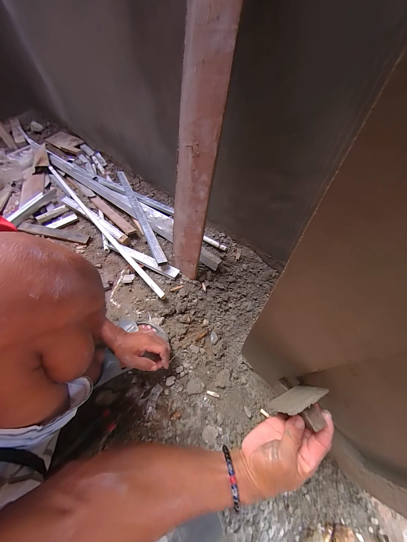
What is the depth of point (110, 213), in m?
0.742
